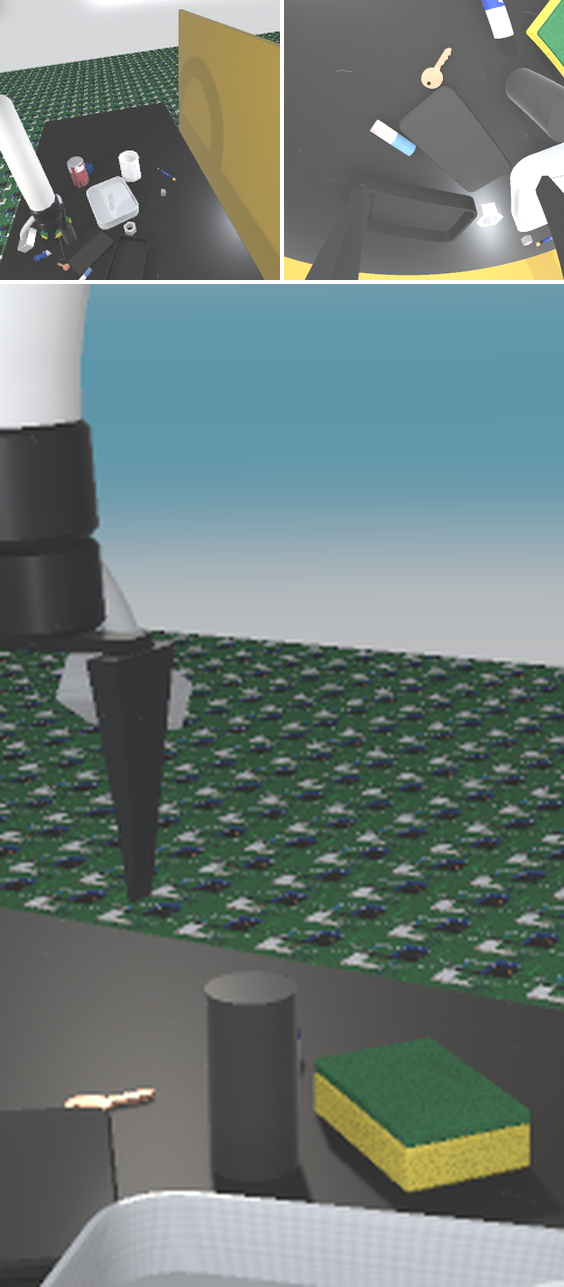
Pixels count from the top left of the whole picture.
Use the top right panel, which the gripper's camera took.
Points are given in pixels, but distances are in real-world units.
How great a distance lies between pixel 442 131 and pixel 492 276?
64.2cm

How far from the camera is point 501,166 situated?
0.718 ft

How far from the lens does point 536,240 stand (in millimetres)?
381

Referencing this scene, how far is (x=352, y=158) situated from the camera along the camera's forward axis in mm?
219

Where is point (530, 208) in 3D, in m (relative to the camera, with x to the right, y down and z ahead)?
(0.192, 0.125, 0.285)

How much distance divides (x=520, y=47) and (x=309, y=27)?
20.6 cm

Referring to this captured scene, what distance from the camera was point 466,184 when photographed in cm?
23.3

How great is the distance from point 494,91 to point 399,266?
48.4 cm

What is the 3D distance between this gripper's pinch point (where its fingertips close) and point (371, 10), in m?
0.158

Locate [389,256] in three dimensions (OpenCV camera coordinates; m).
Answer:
(-0.086, 0.275, 0.380)

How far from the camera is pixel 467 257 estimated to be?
0.398m

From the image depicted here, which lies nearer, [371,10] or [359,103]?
[371,10]

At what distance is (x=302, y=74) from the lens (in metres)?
0.160

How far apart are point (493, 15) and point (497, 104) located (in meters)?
0.091

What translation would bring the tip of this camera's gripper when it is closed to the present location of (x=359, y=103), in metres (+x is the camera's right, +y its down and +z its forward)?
(-0.082, -0.061, 0.095)

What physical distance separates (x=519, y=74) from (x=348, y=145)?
0.198 metres

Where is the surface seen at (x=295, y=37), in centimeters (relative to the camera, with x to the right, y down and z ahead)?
(-13.2, -10.2, 13.8)

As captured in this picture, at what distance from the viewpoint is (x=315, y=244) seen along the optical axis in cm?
37.1

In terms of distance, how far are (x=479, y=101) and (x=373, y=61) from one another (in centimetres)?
11.1

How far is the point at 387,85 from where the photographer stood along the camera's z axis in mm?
172

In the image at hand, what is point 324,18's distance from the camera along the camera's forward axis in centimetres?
13.2
